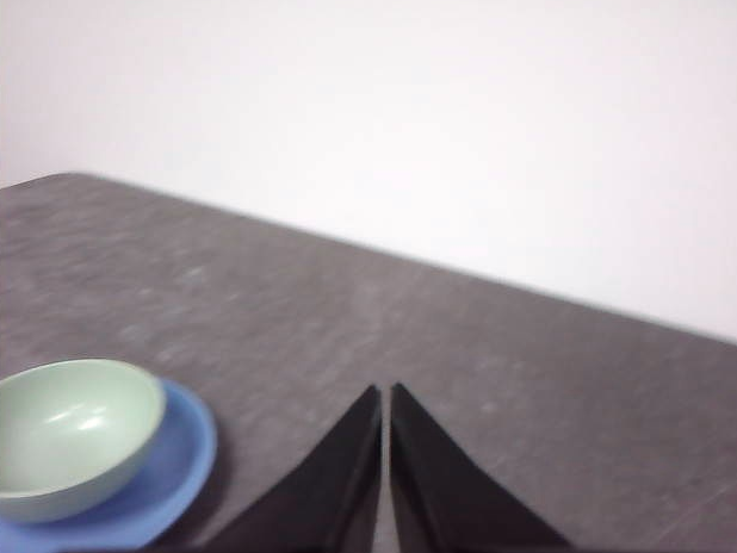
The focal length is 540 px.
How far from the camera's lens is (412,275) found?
0.77 metres

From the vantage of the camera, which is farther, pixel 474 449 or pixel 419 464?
pixel 474 449

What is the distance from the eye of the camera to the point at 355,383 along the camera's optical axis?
54.6 cm

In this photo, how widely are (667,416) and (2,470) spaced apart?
0.59 meters

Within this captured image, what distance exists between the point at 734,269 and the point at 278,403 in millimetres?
579

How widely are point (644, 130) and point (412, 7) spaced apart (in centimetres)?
32.4

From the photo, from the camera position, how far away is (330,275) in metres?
0.75

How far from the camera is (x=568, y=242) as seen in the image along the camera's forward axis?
0.73 meters

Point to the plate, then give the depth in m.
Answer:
[184,449], 0.439 m

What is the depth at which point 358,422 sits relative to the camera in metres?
0.10

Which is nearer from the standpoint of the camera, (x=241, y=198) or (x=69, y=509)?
(x=69, y=509)

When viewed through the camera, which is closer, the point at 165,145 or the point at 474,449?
the point at 474,449

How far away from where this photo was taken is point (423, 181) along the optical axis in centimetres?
76.7

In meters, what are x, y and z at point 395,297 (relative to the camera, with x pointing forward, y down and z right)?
(0.710, 0.028, 0.036)

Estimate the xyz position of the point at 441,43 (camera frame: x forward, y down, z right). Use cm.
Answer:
(68.3, -29.7, 9.3)

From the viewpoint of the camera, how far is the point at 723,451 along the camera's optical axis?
0.51 metres

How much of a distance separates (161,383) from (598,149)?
22.25 inches

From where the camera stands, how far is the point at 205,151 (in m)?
0.88

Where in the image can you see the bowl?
(66,434)
